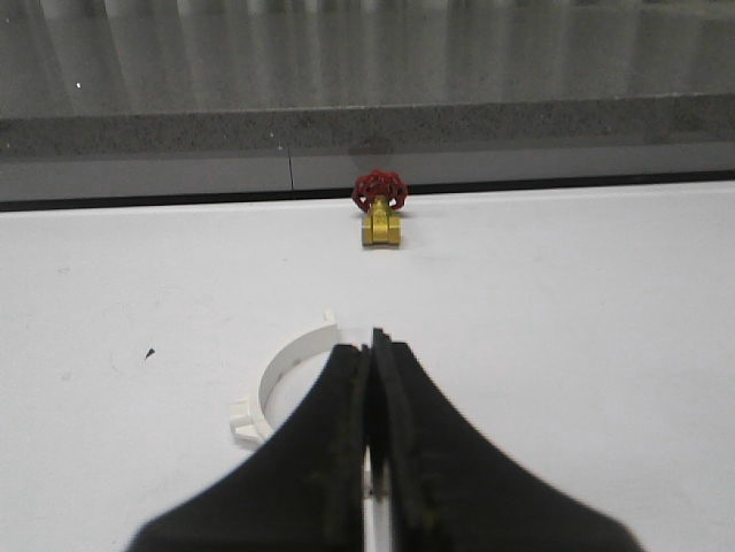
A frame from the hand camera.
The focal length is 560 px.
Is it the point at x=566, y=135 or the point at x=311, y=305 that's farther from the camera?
the point at x=566, y=135
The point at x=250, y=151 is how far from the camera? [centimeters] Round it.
56 centimetres
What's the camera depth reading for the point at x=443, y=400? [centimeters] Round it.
10 centimetres
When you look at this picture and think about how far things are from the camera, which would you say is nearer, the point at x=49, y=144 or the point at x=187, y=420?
the point at x=187, y=420
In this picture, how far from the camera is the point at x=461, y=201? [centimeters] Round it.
57 centimetres
